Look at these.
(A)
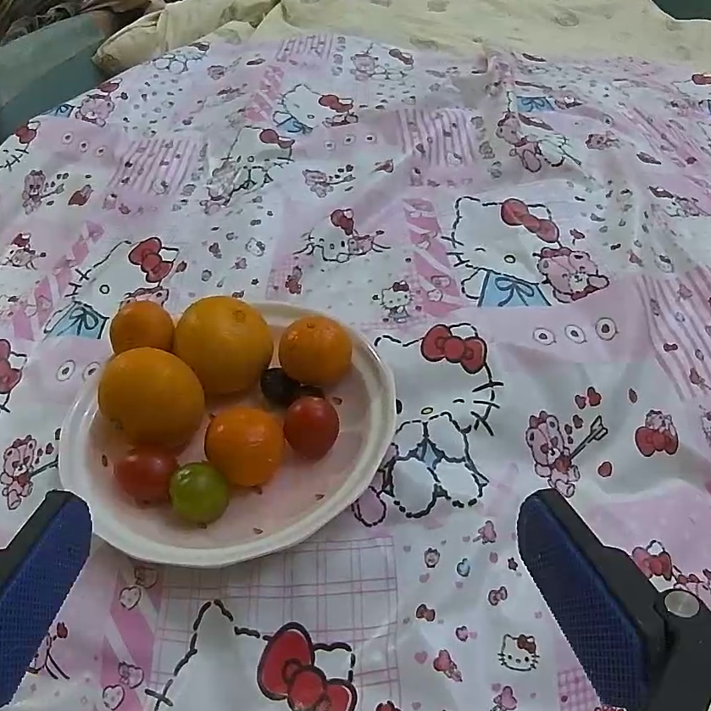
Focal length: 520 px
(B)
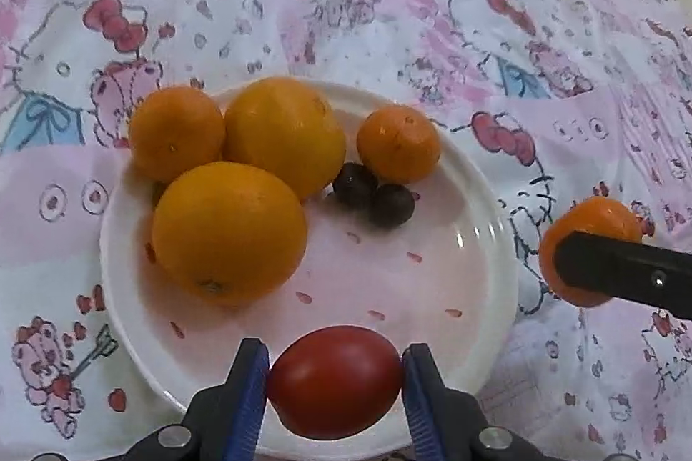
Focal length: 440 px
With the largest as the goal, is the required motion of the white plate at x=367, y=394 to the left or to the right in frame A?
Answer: Left
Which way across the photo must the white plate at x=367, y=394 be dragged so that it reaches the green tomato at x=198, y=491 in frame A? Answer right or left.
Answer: Left
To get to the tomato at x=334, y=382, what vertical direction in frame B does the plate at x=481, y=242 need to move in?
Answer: Down
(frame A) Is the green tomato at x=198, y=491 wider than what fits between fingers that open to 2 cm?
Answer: Yes
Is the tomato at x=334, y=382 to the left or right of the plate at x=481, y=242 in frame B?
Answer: Left
